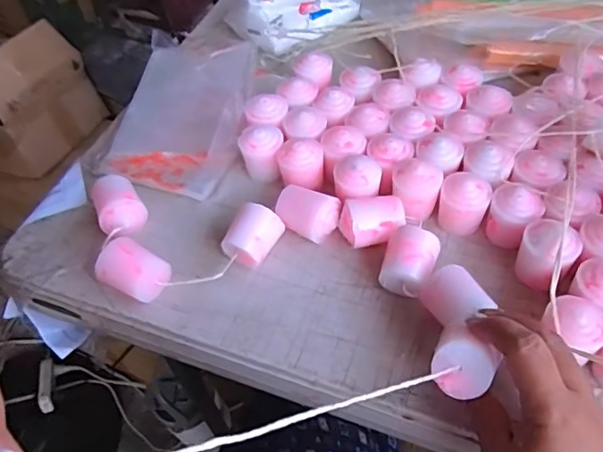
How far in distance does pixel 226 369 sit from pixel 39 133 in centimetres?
97.2

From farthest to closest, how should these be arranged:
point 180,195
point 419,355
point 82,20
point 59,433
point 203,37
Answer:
point 82,20
point 59,433
point 203,37
point 180,195
point 419,355

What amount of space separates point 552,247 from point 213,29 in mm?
470

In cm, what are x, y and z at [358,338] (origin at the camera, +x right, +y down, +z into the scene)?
(4.1, 7.9, 36.8)

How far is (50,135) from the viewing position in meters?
1.176

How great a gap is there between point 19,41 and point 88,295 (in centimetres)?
94.1

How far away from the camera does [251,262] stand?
39.3cm

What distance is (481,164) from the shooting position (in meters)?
0.407

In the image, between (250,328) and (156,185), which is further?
(156,185)

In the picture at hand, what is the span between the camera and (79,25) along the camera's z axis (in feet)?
5.901

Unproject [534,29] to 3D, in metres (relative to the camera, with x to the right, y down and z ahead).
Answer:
(0.217, -0.183, 0.488)

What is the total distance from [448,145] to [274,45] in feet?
0.809

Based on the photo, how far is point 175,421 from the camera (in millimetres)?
776

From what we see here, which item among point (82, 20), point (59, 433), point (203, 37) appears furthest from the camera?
point (82, 20)

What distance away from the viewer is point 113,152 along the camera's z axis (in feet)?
1.587

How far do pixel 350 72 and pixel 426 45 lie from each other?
0.096 m

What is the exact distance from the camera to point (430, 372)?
0.346 meters

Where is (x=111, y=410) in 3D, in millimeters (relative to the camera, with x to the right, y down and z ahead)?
(-382, 371, 1047)

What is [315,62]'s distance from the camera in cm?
49.8

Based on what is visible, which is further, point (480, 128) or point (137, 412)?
point (137, 412)

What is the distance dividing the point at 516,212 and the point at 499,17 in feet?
0.714

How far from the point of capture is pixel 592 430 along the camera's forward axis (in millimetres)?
285
